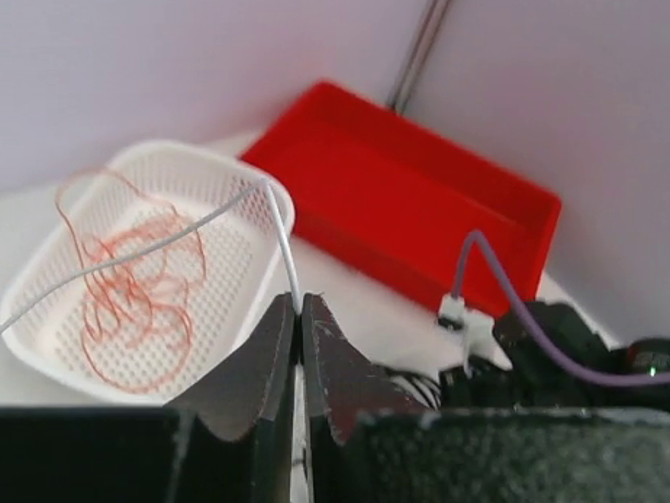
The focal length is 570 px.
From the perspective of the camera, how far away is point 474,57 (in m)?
0.971

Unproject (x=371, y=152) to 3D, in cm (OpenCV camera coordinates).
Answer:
(5.7, -16.9, 99.0)

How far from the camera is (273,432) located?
0.063 metres

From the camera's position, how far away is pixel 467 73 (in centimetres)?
99.2

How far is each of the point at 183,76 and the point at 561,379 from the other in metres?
0.600

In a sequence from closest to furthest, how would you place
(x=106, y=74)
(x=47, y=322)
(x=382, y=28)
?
(x=47, y=322), (x=106, y=74), (x=382, y=28)

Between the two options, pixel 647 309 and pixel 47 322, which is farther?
pixel 647 309

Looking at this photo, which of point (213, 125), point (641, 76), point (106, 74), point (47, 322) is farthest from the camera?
point (213, 125)

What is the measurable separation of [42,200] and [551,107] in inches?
29.85

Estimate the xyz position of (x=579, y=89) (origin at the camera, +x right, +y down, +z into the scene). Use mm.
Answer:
(353, -237, 849)

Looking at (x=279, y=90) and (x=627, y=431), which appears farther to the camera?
(x=279, y=90)

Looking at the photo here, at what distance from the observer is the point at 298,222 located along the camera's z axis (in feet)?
2.587

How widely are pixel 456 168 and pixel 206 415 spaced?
0.921m

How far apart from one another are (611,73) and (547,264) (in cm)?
32.6

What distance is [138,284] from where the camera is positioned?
2.280ft

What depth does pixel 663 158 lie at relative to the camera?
0.788 m

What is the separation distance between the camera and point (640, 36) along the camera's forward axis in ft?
2.494

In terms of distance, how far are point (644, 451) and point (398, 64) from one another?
3.576 ft

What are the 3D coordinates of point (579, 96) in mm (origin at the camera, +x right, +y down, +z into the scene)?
(354, -227, 852)

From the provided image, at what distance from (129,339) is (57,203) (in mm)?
237

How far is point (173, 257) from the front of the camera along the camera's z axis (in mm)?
736

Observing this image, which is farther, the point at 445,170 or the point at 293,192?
the point at 445,170

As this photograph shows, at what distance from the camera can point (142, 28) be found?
677 millimetres
